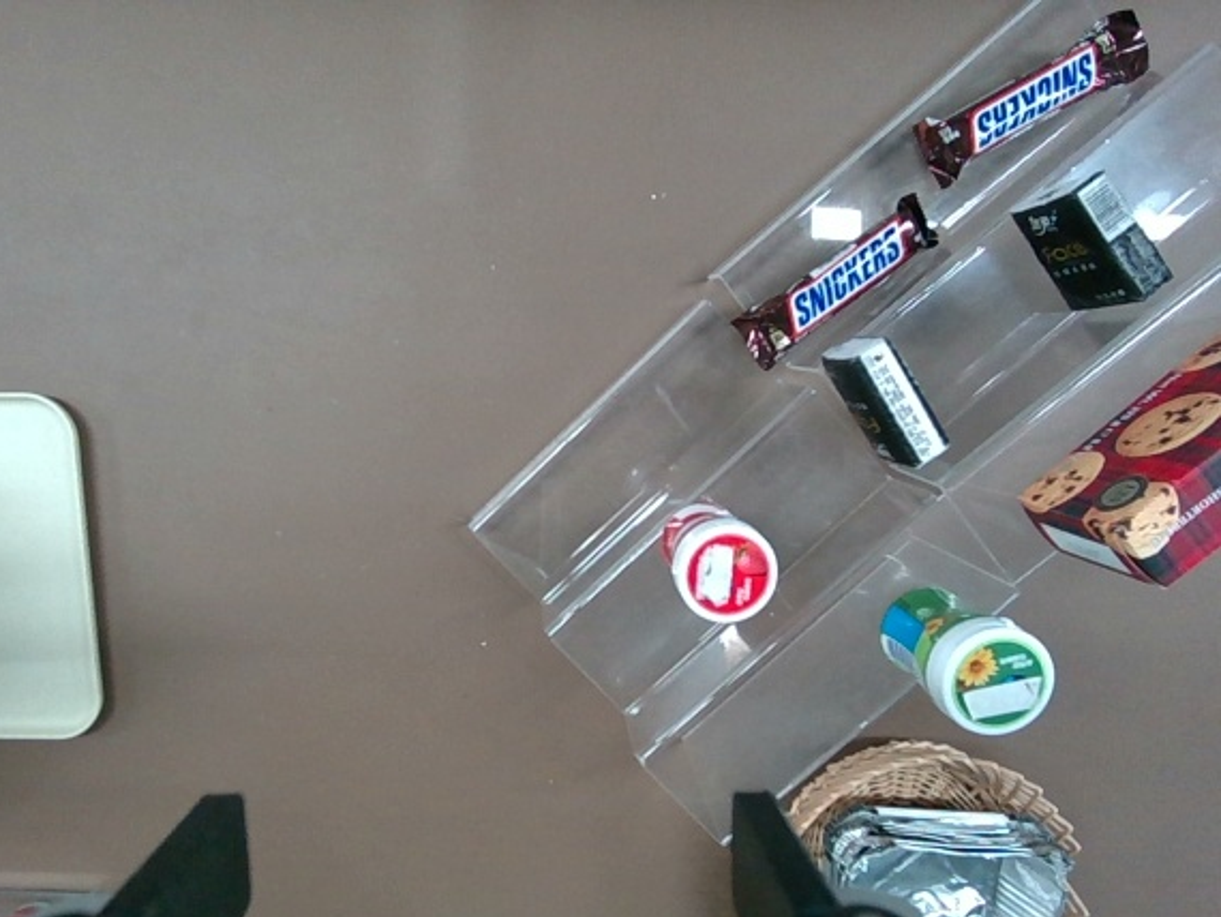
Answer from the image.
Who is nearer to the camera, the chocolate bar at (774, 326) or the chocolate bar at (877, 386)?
The chocolate bar at (877, 386).
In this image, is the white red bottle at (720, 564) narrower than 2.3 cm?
No.
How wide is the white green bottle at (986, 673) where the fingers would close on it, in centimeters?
5 cm.
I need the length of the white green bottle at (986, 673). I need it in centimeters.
8 cm.
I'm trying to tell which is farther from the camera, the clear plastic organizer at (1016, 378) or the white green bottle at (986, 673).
The clear plastic organizer.
